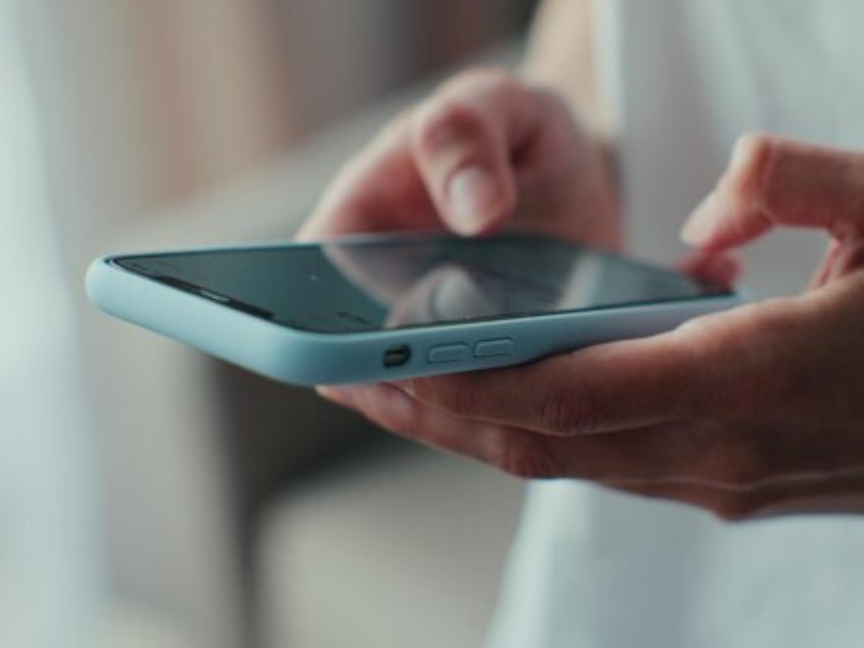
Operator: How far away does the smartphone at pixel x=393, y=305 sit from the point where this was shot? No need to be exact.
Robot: around 47 centimetres
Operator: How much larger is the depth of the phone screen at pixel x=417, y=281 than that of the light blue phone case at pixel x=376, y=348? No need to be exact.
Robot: around 10 centimetres
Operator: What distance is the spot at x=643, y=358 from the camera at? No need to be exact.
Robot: around 43 centimetres
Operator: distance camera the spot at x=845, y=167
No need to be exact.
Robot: around 47 centimetres
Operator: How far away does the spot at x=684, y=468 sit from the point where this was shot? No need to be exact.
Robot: around 47 centimetres
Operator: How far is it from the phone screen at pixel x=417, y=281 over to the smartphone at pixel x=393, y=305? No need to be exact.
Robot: around 3 centimetres
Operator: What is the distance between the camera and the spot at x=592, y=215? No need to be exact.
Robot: around 61 centimetres
